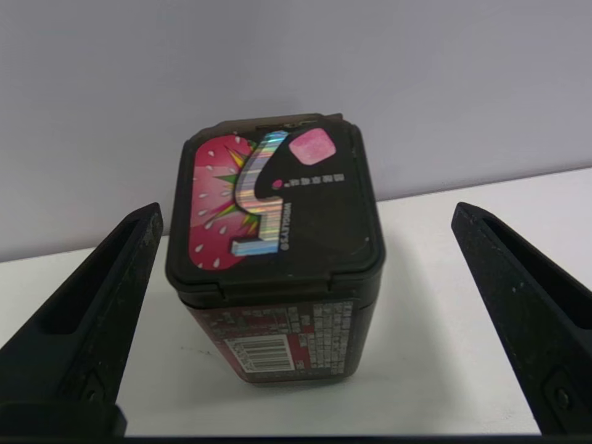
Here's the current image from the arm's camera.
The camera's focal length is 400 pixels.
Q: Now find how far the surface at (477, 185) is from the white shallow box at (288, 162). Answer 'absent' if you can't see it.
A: absent
Q: Give the pixel coordinates of the dark box. Answer 'absent' if you can't see it.
A: (274, 246)
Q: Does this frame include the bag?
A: no
